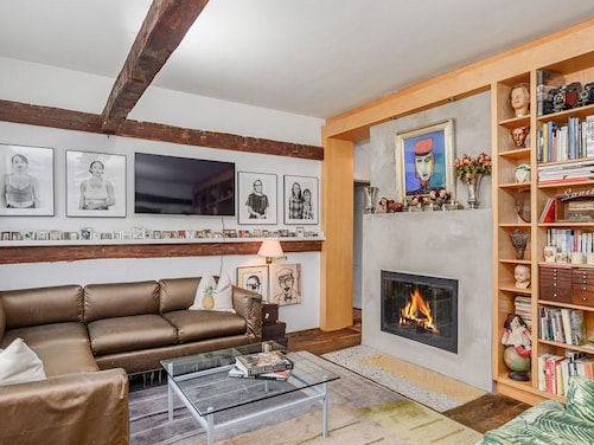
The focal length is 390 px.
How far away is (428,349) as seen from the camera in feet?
12.2

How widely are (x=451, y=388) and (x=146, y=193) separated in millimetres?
3431

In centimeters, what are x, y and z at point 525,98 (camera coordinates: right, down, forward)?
(183, -99, 313)

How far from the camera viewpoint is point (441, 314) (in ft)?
11.9

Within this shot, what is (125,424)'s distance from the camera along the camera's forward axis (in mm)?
1759

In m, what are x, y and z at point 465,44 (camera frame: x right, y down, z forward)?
(1.34, -1.43, 3.12)

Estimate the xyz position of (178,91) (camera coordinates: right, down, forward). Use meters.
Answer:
(-1.32, -1.46, 4.33)

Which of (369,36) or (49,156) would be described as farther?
(49,156)

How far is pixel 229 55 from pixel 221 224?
195 centimetres

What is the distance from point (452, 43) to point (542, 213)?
59.7 inches

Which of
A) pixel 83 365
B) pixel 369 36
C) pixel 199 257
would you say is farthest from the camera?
pixel 199 257

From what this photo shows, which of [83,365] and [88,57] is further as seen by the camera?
[88,57]

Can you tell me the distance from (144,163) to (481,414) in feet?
12.4

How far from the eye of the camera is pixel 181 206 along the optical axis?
4235mm

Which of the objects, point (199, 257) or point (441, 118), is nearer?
point (441, 118)

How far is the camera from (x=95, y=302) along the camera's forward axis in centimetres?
353

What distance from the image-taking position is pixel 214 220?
4539 millimetres

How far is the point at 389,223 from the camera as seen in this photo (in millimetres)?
4181

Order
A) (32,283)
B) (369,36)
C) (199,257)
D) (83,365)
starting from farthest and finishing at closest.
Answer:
(199,257)
(32,283)
(369,36)
(83,365)

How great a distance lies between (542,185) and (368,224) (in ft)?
6.13

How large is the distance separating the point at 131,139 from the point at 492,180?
351cm

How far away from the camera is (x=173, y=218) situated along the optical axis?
14.1ft

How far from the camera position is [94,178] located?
152 inches
